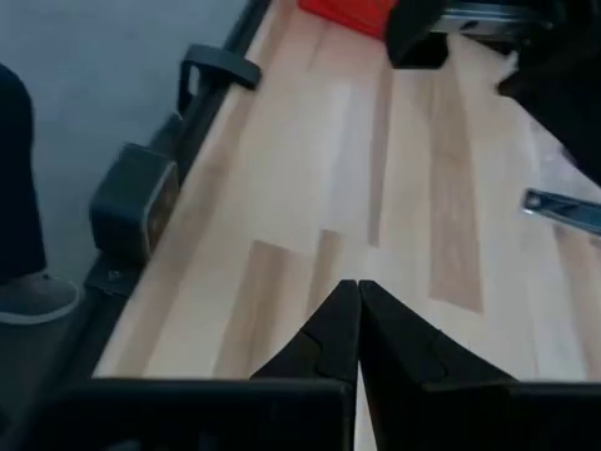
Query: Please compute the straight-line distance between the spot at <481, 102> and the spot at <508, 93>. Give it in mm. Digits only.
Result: 312
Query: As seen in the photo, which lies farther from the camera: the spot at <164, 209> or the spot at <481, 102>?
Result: spot at <481, 102>
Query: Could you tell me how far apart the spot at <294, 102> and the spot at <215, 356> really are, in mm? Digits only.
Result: 223
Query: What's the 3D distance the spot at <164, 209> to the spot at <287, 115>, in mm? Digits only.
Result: 151
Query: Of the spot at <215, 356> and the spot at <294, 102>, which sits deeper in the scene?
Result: spot at <294, 102>
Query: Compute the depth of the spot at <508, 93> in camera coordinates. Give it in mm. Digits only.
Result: 174
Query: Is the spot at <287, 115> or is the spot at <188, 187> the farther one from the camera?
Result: spot at <287, 115>
